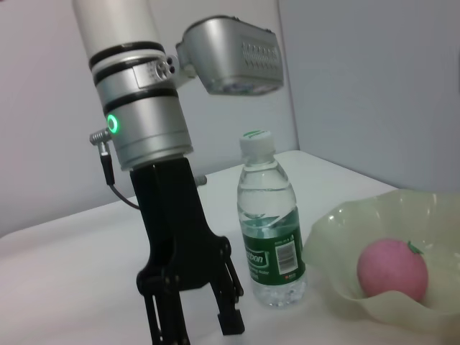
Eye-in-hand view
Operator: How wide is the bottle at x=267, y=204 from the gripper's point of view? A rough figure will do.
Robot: 6 centimeters
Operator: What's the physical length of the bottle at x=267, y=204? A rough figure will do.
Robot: 18 centimeters
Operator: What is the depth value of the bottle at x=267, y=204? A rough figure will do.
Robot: 41 centimeters
